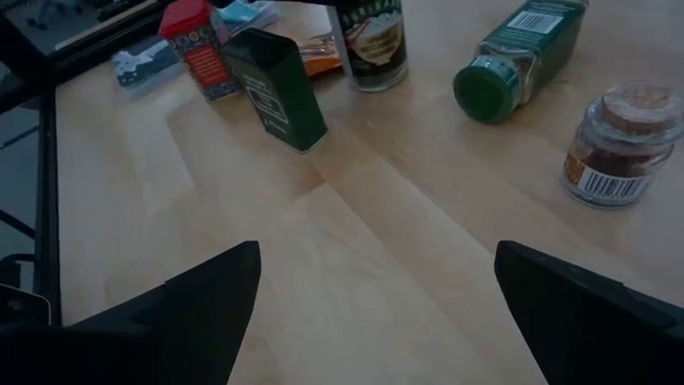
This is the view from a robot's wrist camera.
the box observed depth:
23.4 cm
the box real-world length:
9.7 cm
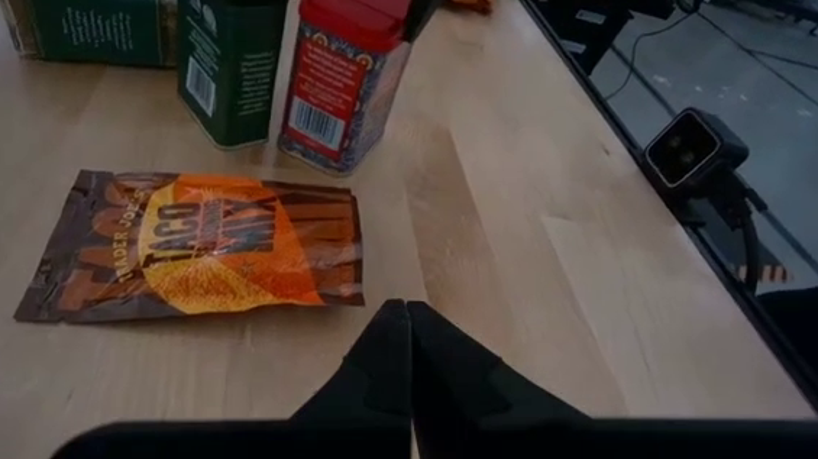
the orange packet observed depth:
18.8 cm
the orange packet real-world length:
12.4 cm
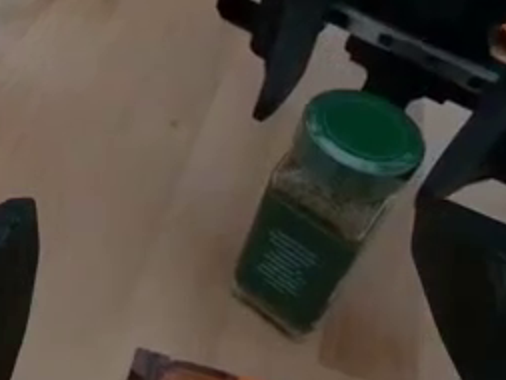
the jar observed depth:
23.6 cm
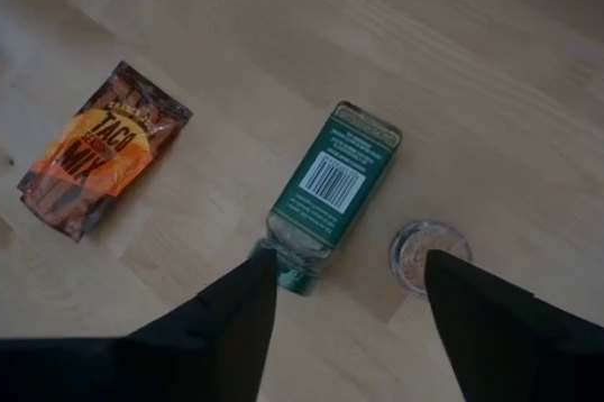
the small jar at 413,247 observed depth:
22.7 cm
